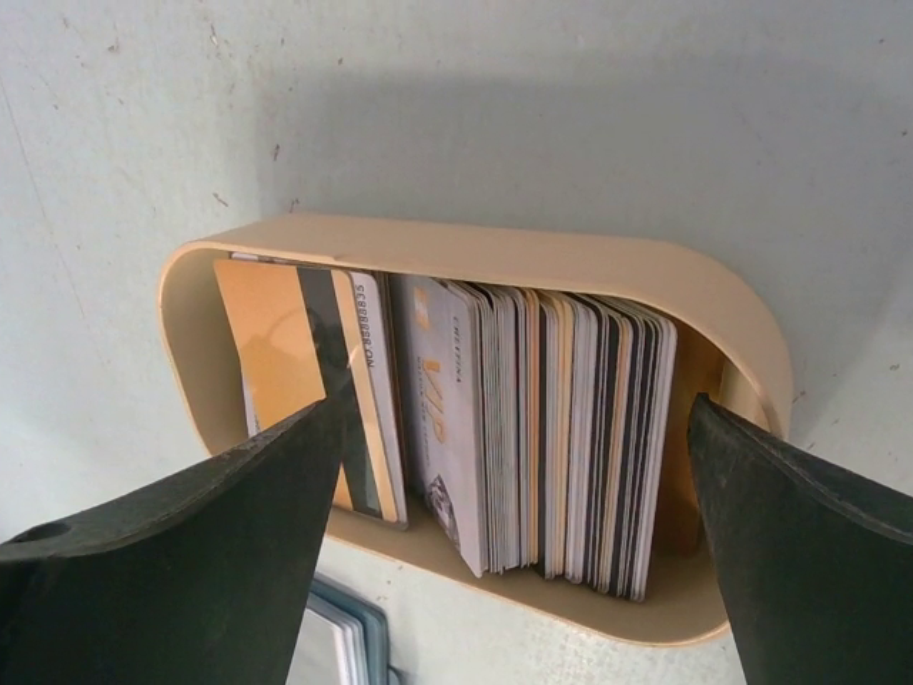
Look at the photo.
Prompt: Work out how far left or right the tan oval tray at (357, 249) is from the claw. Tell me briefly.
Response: Just about 40mm left.

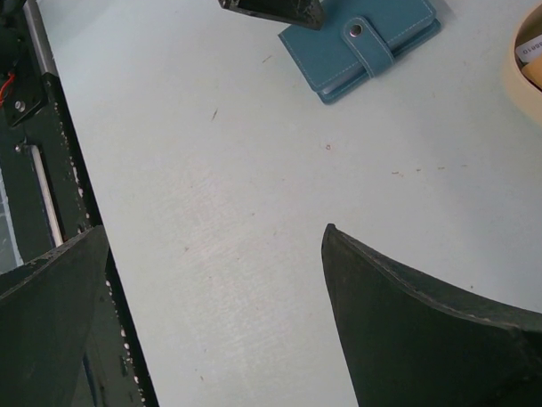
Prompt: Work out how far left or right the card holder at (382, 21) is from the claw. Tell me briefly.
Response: Just about 131mm right.

